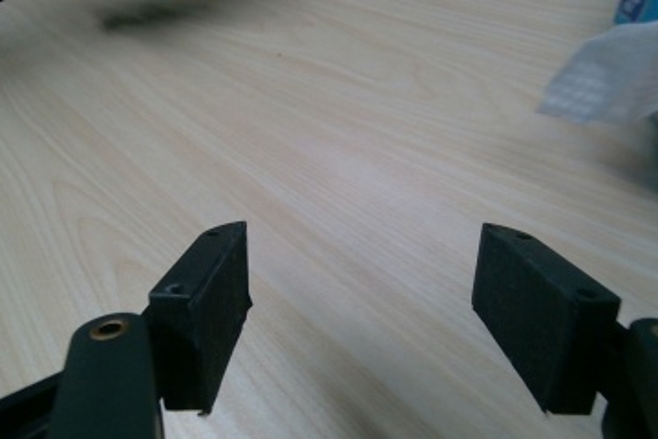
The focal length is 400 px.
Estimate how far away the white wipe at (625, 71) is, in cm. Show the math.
Real span ≈ 2.8 cm
Opposite edges: (625, 24), (625, 121)
Span in the image = 121 − 24 = 97 px
Depth = focal length × real span ÷ span in the image = 400 × 2.8 ÷ 97 = 11.5 cm
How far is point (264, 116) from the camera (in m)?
0.221
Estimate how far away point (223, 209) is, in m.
0.183
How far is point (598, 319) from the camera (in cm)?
6.4
